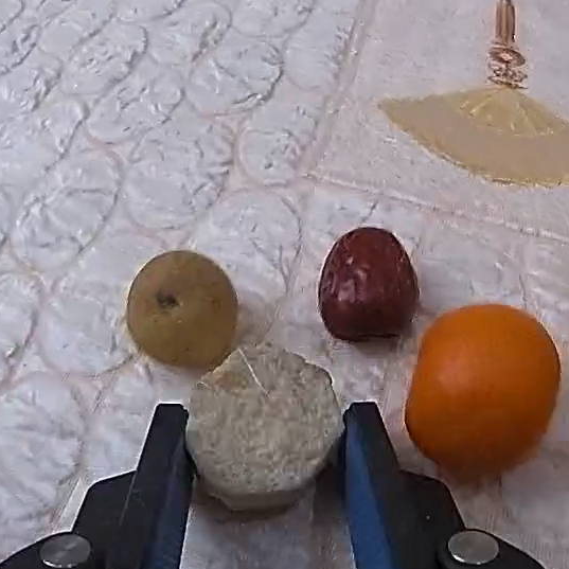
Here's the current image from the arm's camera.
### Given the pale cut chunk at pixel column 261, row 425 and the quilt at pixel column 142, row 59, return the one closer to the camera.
pale cut chunk

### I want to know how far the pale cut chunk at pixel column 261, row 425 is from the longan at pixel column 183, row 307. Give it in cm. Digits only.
3.1

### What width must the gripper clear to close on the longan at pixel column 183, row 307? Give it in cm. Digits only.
2.3

